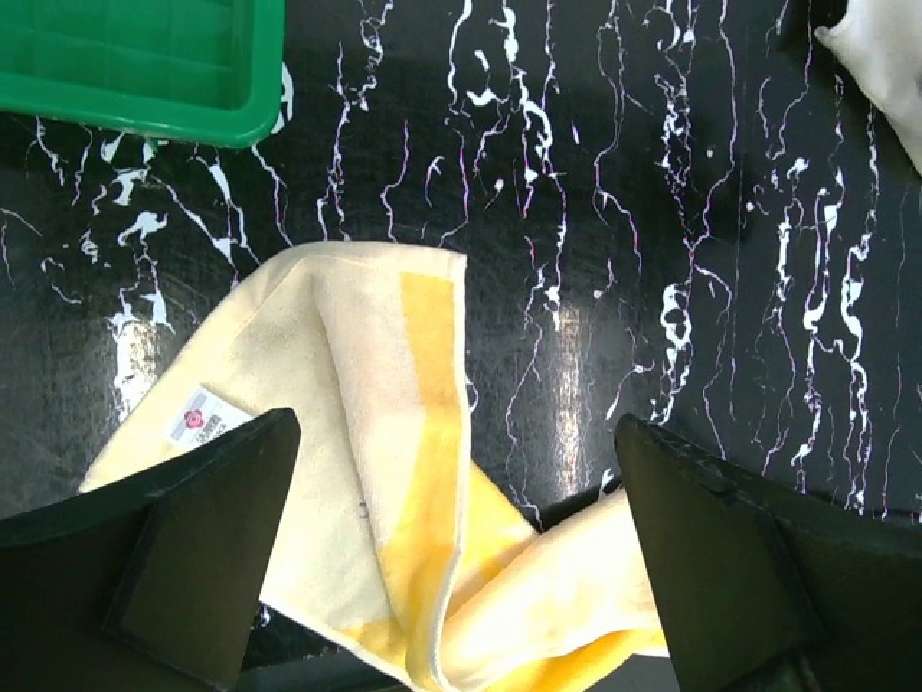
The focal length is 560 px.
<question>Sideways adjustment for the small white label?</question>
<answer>Left: 12.2 centimeters</answer>
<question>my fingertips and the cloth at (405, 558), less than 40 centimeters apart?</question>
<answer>Yep</answer>
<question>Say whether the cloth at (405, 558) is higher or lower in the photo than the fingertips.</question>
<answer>Lower</answer>
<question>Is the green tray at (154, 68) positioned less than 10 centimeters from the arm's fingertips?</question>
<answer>Nope</answer>
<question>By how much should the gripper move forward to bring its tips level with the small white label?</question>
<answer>6.7 centimeters</answer>
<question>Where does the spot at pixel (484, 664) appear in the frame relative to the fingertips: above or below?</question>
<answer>Below</answer>
